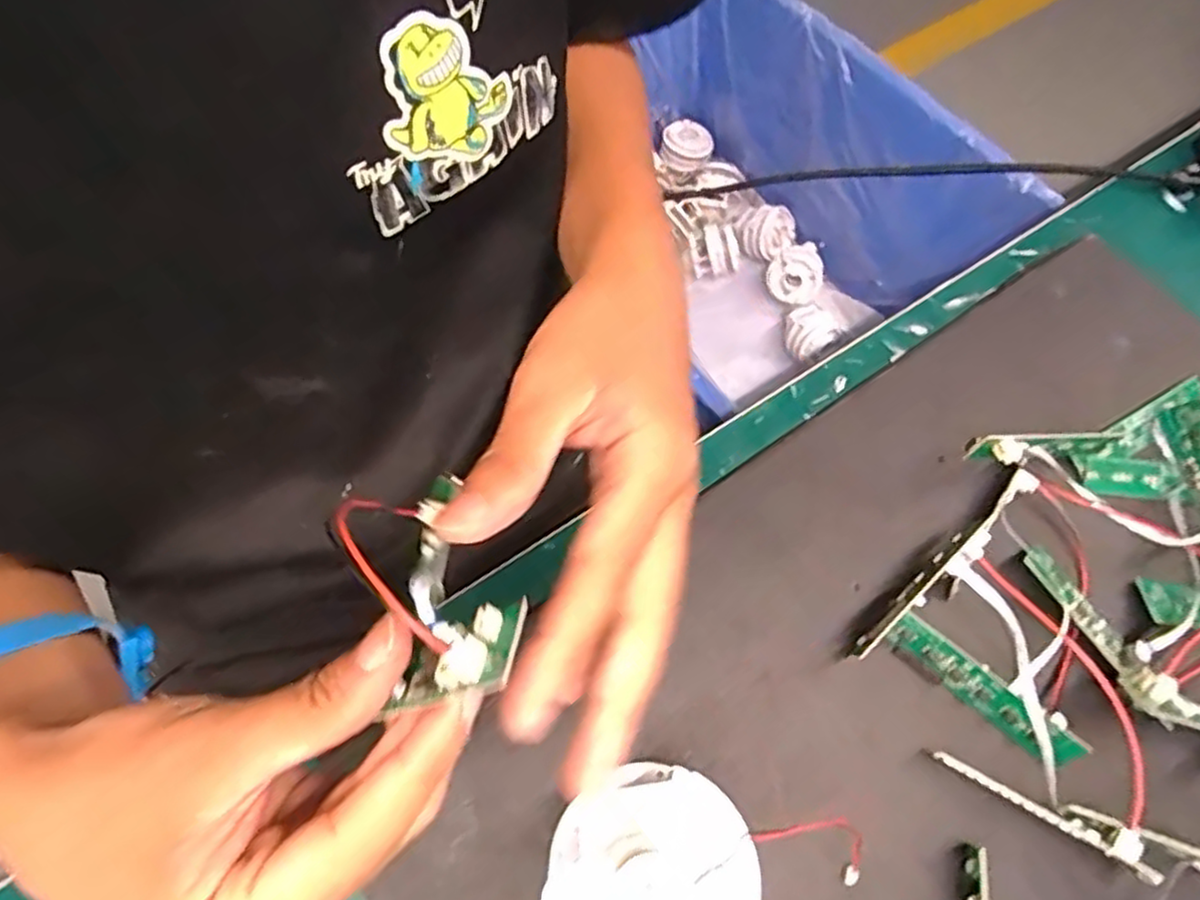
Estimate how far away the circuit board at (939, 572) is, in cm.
30.5
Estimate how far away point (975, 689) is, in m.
0.28
